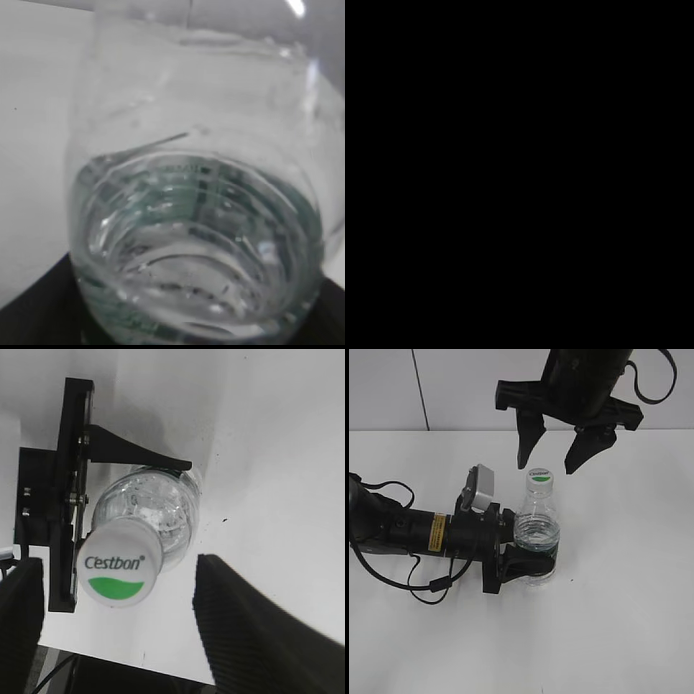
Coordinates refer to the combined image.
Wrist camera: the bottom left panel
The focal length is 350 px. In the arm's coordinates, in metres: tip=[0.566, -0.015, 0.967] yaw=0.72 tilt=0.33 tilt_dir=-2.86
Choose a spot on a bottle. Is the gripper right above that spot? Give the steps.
Bottle: at (158, 511)
Going straight down, the gripper lands at: (123, 577)
Offset right in the picture ~ 0.001 m
Offset up in the picture ~ 0.006 m
Picture right, in the arm's axes = (cos(yaw), sin(yaw)) = (cos(0.72), sin(0.72)) = (0.752, 0.659)
Picture up, in the arm's axes = (-sin(yaw), cos(yaw)) = (-0.659, 0.752)
Move = offset right * picture right + offset up * picture up = 0.001 * (0.752, 0.659) + 0.006 * (-0.659, 0.752) = (-0.003, 0.005) m
New position = tip + move = (0.566, -0.015) + (-0.003, 0.005) = (0.563, -0.010) m
Length of the move = sqrt((-0.003)**2 + 0.005**2) = 0.006 m
Lined up (within 0.02 m)? 0.006 < 0.02, so yes
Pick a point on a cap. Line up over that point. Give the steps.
Cap: at (116, 569)
Going straight down, the gripper lands at: (123, 577)
Offset right in the picture ~ -0.002 m
Offset up in the picture ~ 0.002 m
Picture right, in the arm's axes = (cos(yaw), sin(yaw)) = (cos(0.72), sin(0.72)) = (0.752, 0.659)
Picture up, in the arm's axes = (-sin(yaw), cos(yaw)) = (-0.659, 0.752)
Move = offset right * picture right + offset up * picture up = -0.002 * (0.752, 0.659) + 0.002 * (-0.659, 0.752) = (-0.003, 0.000) m
New position = tip + move = (0.566, -0.015) + (-0.003, 0.000) = (0.563, -0.015) m
Length of the move = sqrt((-0.003)**2 + 0.000**2) = 0.003 m
Lined up already (within 0.02 m)? 0.003 < 0.02, so yes
